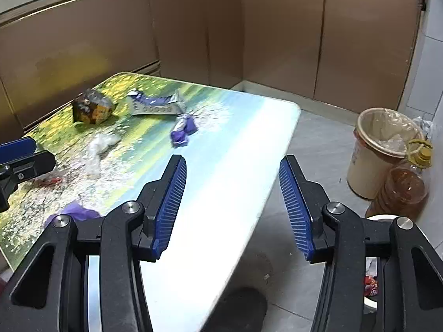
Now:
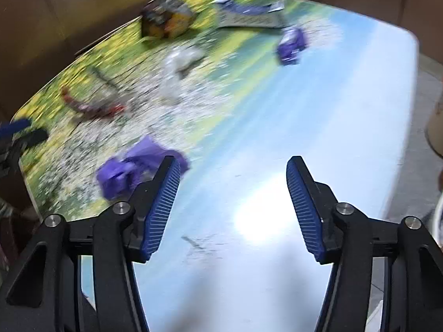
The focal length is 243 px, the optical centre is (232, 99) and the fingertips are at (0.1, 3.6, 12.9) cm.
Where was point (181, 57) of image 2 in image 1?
[100, 143]
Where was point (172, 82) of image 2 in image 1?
[94, 162]
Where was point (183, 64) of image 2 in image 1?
[102, 148]
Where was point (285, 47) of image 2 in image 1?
[176, 133]
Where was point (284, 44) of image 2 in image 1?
[175, 131]
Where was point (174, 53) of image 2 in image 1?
[96, 140]
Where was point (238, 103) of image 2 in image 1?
[139, 178]
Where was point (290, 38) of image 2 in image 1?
[180, 125]
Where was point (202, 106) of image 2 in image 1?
[114, 180]
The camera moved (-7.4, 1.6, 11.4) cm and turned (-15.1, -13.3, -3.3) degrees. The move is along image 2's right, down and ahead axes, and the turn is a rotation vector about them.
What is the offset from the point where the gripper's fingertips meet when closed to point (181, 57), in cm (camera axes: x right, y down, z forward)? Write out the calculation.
Match in image 1: (100, 143)
Lens distortion: too large to triangulate
Depth by eye ≈ 32.7 cm
Right of the camera ≈ -7.1 cm
Down from the camera ≈ -5.9 cm
From the fingertips = (right, down, depth) − fingertips = (-7.1, -5.9, 32.7) − (0.1, 3.6, 12.9) = (-7.2, -9.5, 19.8) cm
Between the fingers? no
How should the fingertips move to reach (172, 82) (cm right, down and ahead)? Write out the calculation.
Match in image 1: (94, 162)
Lens distortion: too large to triangulate
Depth by eye ≈ 30.6 cm
Right of the camera ≈ -7.7 cm
Down from the camera ≈ -2.3 cm
From the fingertips = (right, down, depth) − fingertips = (-7.7, -2.3, 30.6) − (0.1, 3.6, 12.9) = (-7.8, -5.9, 17.7) cm
Between the fingers? no
